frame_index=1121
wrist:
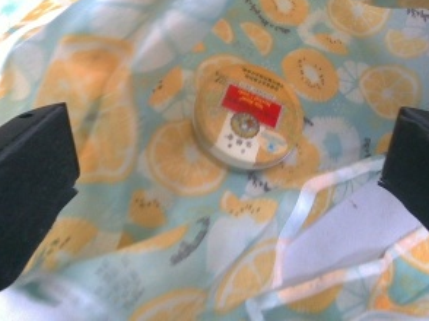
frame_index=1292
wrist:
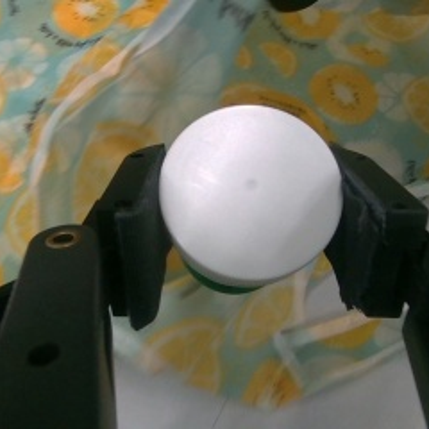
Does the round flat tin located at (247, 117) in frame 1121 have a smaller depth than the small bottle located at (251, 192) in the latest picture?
No
